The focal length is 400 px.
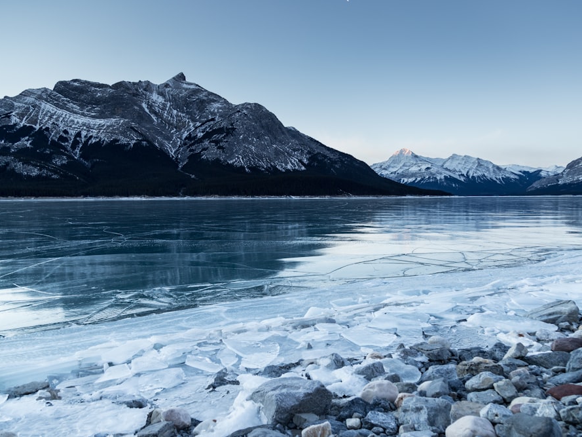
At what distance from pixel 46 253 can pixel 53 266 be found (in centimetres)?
321

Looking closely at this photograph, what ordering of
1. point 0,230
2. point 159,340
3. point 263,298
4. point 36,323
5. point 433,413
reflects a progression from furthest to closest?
point 0,230 > point 263,298 > point 36,323 > point 159,340 > point 433,413

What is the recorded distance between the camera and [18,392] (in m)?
4.83

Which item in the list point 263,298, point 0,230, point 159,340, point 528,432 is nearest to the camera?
point 528,432

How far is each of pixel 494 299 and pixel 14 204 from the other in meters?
92.3

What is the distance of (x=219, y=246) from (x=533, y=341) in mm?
14404

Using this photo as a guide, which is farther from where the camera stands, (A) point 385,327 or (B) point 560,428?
(A) point 385,327

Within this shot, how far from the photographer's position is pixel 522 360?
5.20m

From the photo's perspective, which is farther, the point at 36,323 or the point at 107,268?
the point at 107,268

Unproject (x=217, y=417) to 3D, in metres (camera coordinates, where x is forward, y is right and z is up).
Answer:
(4.07, -0.75, -2.03)

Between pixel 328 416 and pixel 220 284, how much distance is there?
24.9 feet

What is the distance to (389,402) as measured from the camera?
13.6ft

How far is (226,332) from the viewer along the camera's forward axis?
269 inches

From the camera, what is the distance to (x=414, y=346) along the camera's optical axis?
19.3 ft

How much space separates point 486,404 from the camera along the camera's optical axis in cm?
388

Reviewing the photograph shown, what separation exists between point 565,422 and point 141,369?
192 inches

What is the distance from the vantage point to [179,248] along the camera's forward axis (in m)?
18.0

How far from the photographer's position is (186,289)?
1062 centimetres

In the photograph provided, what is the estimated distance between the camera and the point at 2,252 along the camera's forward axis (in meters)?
16.8

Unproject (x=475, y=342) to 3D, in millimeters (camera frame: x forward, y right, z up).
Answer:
(6178, 2914, -1965)

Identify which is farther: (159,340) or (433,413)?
(159,340)

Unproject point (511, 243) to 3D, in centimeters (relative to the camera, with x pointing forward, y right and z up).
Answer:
(1891, 1069, -121)

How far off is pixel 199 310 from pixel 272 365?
3.47 metres
